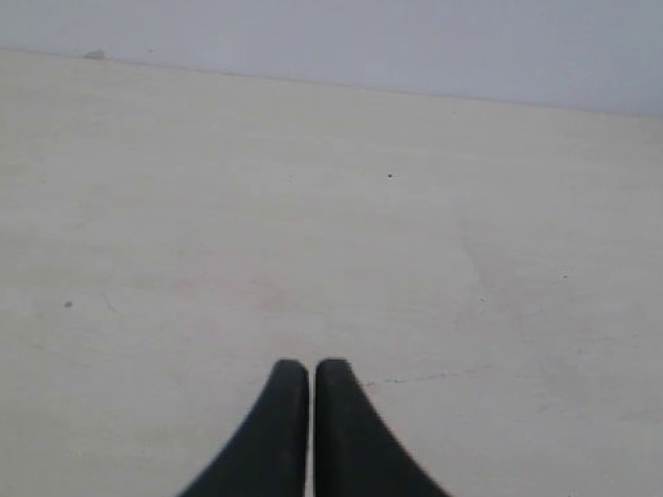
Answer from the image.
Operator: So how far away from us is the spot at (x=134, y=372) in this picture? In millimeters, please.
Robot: about 343 millimeters
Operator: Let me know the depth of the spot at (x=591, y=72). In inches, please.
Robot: about 26.1 inches
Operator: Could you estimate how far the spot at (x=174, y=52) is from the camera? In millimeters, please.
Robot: about 662 millimeters
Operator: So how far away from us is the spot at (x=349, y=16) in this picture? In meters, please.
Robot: about 0.631 meters
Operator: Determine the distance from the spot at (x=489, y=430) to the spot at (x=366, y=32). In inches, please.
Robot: about 17.0 inches
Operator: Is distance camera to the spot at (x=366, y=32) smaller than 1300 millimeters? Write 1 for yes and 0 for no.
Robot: 1
